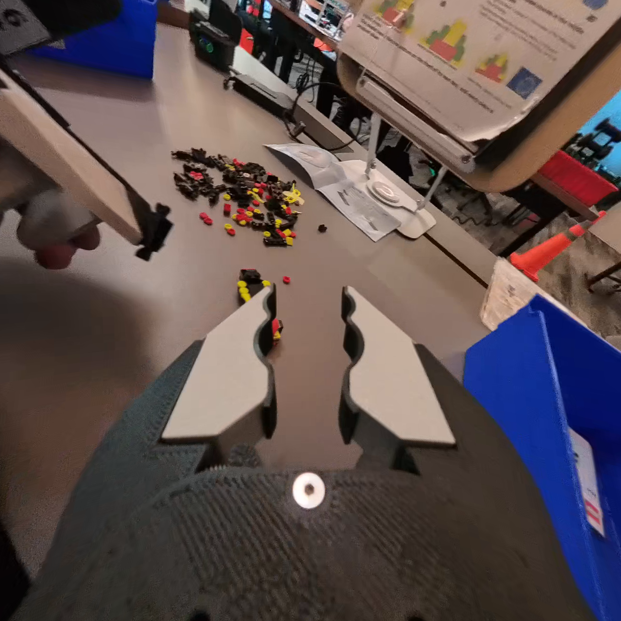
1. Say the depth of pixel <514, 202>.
4.148 m.
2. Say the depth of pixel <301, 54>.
2.626 m.
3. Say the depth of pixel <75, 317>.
0.185 m.
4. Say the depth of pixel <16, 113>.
0.096 m.
